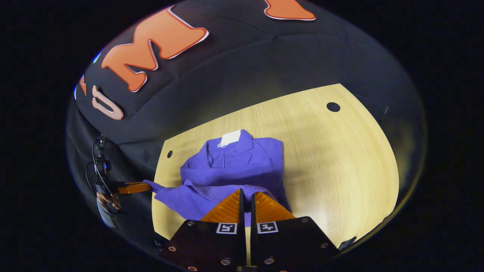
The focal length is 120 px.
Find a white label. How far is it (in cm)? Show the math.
Pixel: (231, 137)
Edges: (219, 142), (240, 133)
Size in pixels = √((240 − 219)² + (142 − 133)²) = 23 px
True size ≈ 9.3 cm
Distance = focal length × true size / size in pixels = 120 × 9.3 / 23 = 48.5 cm
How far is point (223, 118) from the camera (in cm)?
57.6
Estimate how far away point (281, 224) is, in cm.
6.2
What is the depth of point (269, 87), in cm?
41.4
